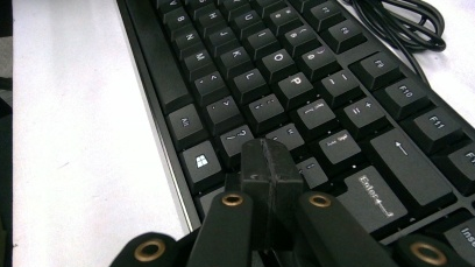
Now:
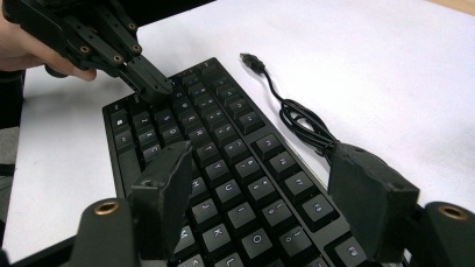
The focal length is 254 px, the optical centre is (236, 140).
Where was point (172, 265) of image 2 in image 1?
[189, 85]
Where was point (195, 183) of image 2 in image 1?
[211, 15]
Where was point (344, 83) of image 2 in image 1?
out of view
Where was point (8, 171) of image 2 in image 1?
[8, 85]
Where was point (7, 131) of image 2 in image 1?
out of view
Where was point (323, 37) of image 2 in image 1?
out of view
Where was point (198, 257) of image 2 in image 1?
[216, 73]
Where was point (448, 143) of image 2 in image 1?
out of view
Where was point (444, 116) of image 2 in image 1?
out of view
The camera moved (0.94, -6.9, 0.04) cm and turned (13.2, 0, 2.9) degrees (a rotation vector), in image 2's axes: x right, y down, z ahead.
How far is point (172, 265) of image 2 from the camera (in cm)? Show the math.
Match in image 1: (189, 85)
Lens distortion: small
Corrected for the turn = (189, 85) rotated by (-13.2, 0, -2.9) degrees = (189, 147)
Parallax in y = 147 − 265 = -118 px
Pixels from centre = 147 − 140 = 7 px
Depth = (focal length × move down − pixels from centre × move ahead) / parallax = (254 × (-6.9) − 7 × 0.04) / (-118) = (-1752.6 − 0.28) / (-118) = -1752.88 / (-118) = 14.9 cm
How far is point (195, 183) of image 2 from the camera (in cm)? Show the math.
Match in image 1: (211, 15)
Lens distortion: small
Corrected for the turn = (211, 15) rotated by (-13.2, 0, -2.9) degrees = (209, 83)
Parallax in y = 83 − 183 = -100 px
Pixels from centre = 83 − 140 = -57 px
Depth = (focal length × move down − pixels from centre × move ahead) / parallax = (254 × (-6.9) − (-57) × 0.04) / (-100) = (-1752.6 − (-2.28)) / (-100) = -1750.32 / (-100) = 17.5 cm
